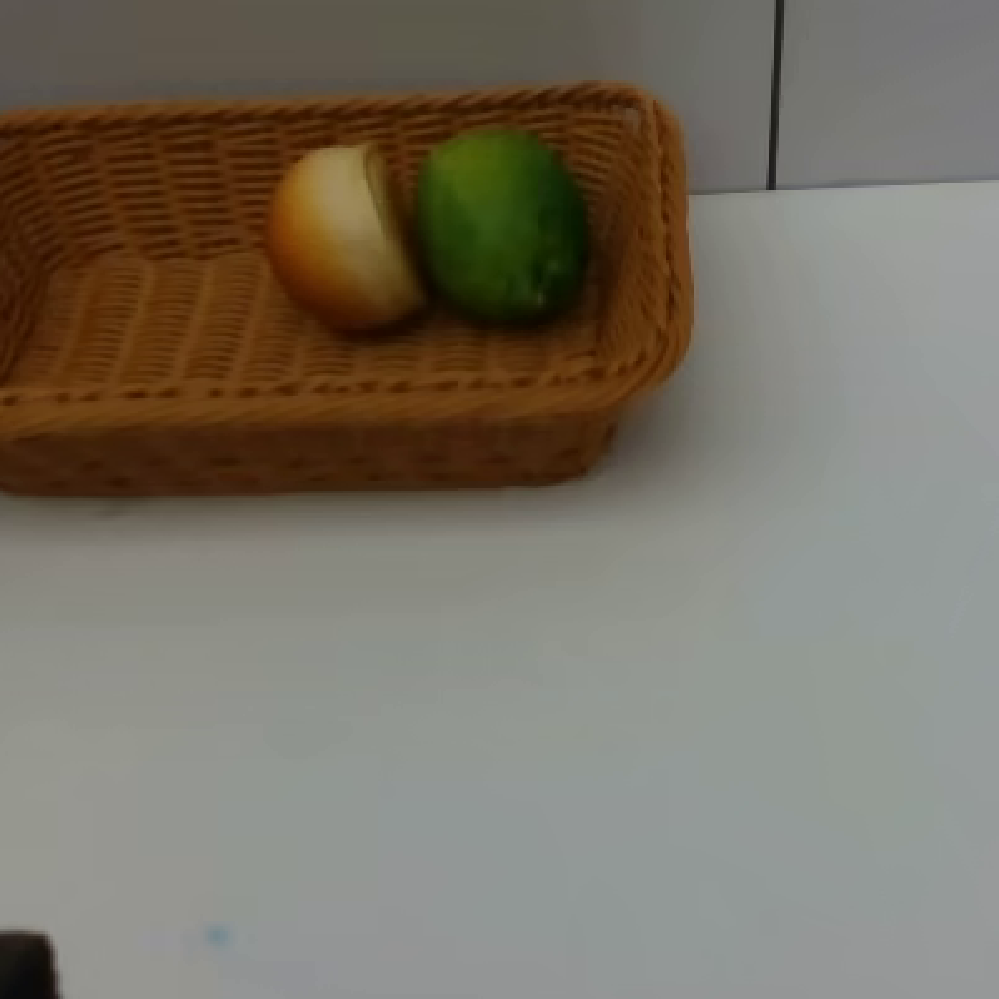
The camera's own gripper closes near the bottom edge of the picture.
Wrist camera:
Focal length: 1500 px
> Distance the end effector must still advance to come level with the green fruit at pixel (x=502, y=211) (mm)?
436 mm.
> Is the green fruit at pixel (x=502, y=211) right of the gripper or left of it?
Left.
